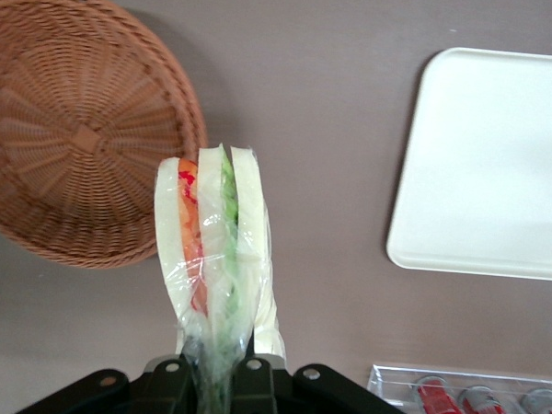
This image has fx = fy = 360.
Operator: does the camera sit more than 0.9 meters from the spot at (263, 63)
True or false?
Robot: false
Operator: How much distance lies between the spot at (309, 184) and the spot at (471, 243), point to point?
Robot: Straight-line distance, the spot at (309, 184) to the spot at (471, 243): 0.228 meters.
Operator: How far does the spot at (331, 88) lie from the point of view of this shot?
Robot: The spot at (331, 88) has a depth from the camera of 0.405 meters.
